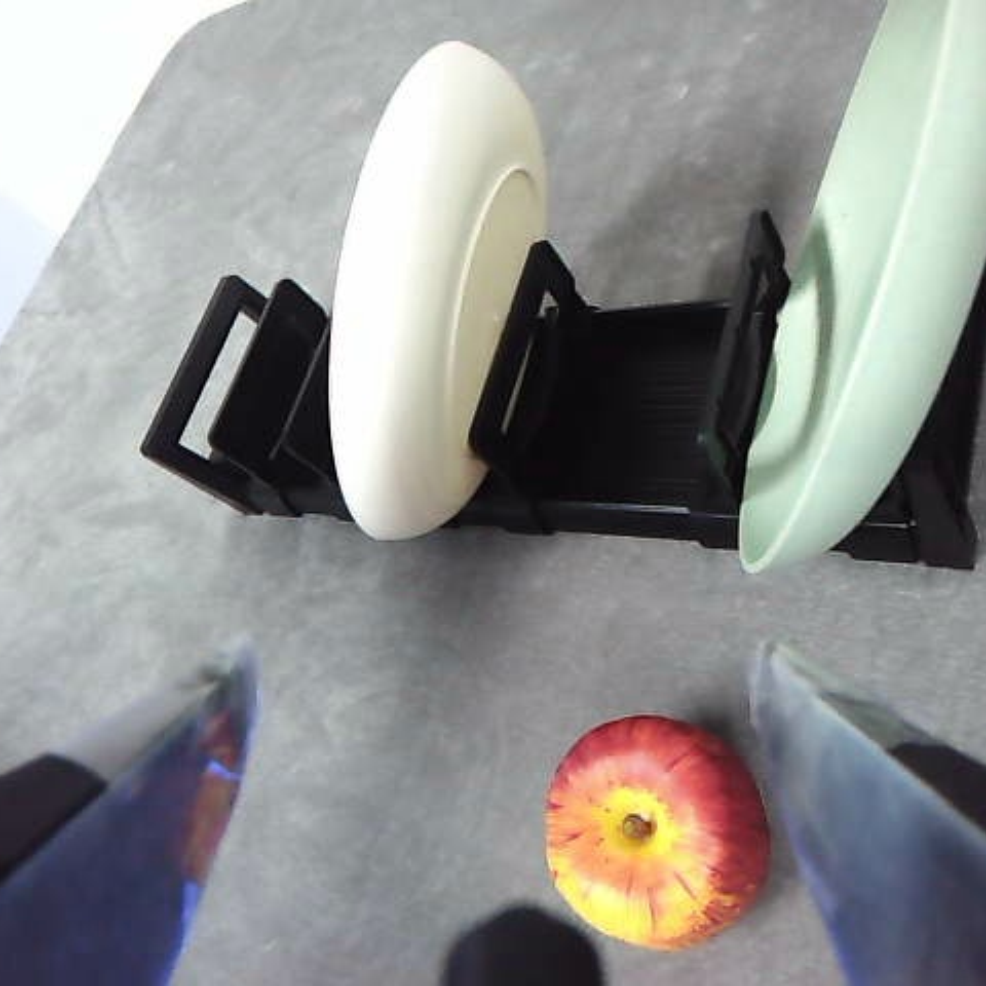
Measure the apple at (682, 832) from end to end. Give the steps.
Physical span: about 6.9 cm
Edges: (547, 832), (767, 832)
Span in pixels = 767 - 547 = 220 px
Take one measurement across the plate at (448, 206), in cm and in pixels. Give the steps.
Physical span: about 18.2 cm
Edges: (369, 535), (488, 57)
Span in pixels = sqrt((488 - 369)^2 + (535 - 57)^2) = 493 px
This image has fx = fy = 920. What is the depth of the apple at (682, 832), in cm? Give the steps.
Depth = focal length * physical span / span in pixels = 920 * 6.9 / 220 = 28.9 cm
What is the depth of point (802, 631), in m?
0.35
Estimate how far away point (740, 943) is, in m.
0.31
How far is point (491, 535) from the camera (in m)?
0.45
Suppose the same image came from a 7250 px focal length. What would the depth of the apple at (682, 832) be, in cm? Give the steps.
Depth = focal length * physical span / span in pixels = 7250 * 6.9 / 220 = 227.4 cm
